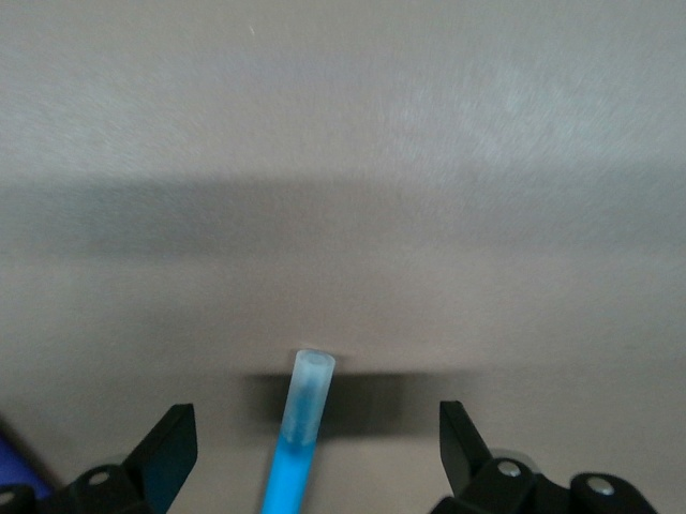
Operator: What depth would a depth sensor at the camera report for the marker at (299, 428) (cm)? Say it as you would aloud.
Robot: Sixteen centimetres
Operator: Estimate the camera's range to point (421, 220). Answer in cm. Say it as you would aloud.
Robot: Sixteen centimetres
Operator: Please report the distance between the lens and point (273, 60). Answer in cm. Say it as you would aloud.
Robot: Fifteen centimetres
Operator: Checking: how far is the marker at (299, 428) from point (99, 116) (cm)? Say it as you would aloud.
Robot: Fourteen centimetres
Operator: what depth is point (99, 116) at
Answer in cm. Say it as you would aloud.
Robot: Fifteen centimetres
